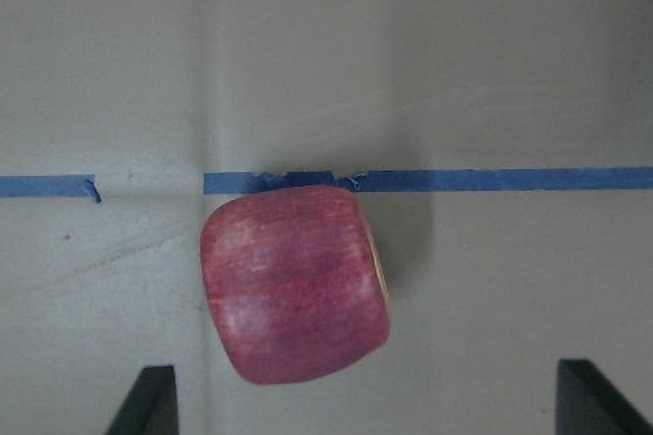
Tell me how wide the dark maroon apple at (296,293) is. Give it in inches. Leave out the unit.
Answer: 2.5
